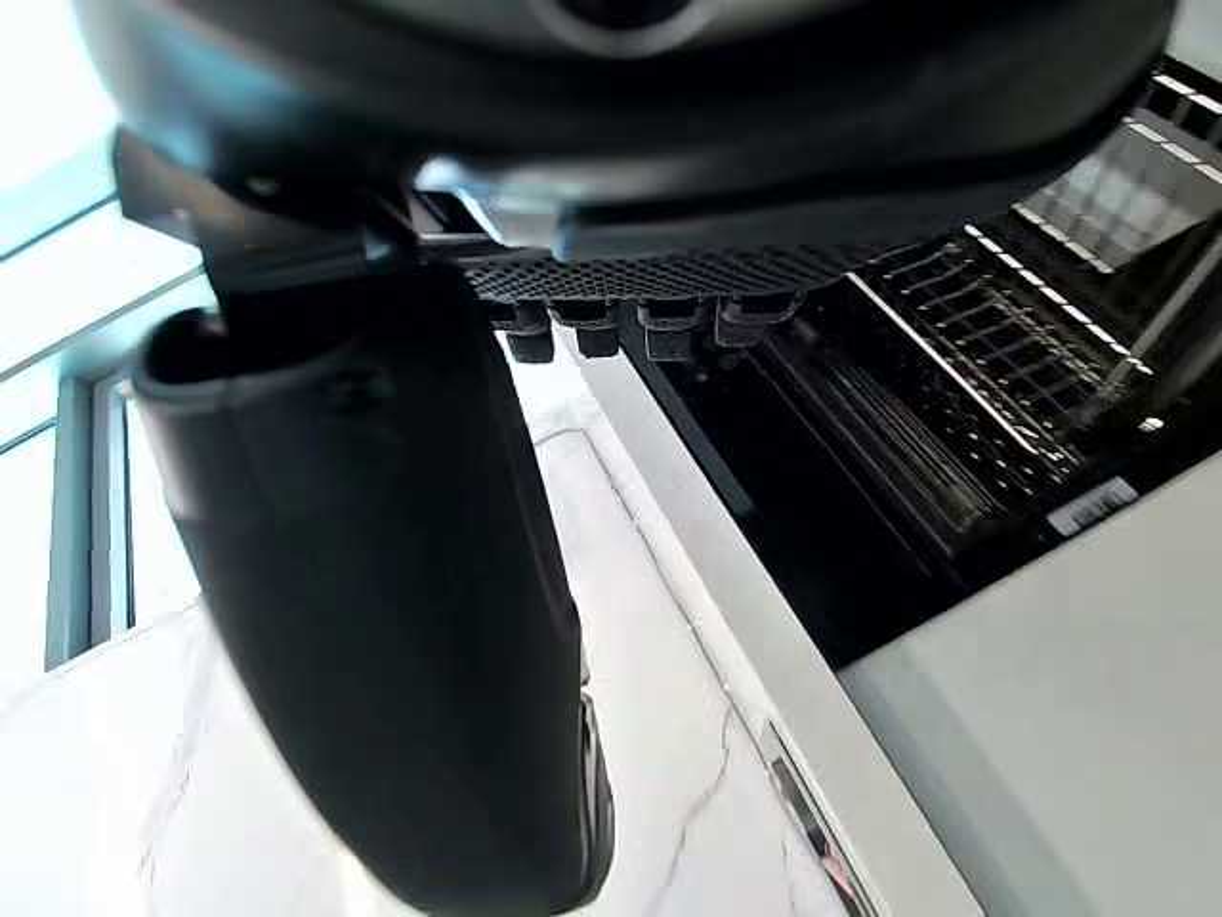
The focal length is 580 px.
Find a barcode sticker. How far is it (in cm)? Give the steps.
Location: (1110, 497)
Opposite edges: (1055, 527), (1130, 486)
Span in pixels = sqrt((1130 - 1055)^2 + (527 - 486)^2) = 85 px
Actual span ≈ 5.4 cm
Depth = focal length * actual span / span in pixels = 580 * 5.4 / 85 = 36.8 cm
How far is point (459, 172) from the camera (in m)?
0.05
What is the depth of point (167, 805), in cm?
54.9
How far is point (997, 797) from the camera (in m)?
0.28
